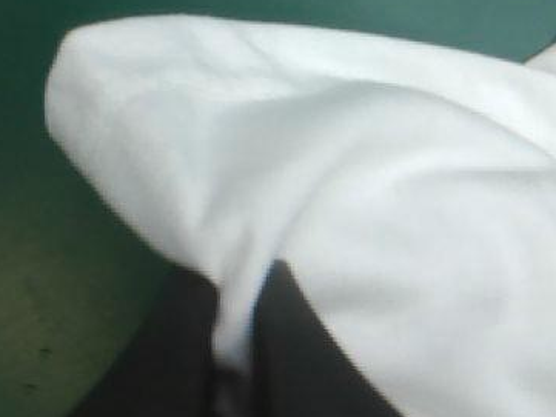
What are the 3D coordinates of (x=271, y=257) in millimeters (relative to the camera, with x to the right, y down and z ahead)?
(-1, 7, 118)

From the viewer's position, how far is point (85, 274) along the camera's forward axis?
247mm

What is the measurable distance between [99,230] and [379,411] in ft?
0.581

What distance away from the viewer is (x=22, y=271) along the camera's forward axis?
0.248 meters

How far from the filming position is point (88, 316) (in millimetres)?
252

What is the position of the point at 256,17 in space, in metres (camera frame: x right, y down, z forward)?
(-0.006, -0.057, 0.223)

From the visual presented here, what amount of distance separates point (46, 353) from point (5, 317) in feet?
0.059

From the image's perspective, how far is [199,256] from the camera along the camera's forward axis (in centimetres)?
11.7

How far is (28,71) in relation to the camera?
229mm

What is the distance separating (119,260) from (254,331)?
0.155 metres

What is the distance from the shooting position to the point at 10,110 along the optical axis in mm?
233

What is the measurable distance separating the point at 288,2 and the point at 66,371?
14.1cm

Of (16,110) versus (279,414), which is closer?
(279,414)

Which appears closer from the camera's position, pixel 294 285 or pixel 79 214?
pixel 294 285

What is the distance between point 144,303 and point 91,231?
0.095ft

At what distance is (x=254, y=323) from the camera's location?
0.099 meters

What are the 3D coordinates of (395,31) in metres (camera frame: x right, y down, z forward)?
(0.035, -0.053, 0.225)

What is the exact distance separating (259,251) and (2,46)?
149mm

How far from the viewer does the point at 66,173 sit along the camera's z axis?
0.783 ft

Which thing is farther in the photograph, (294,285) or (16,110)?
(16,110)

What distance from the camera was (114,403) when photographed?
79 mm
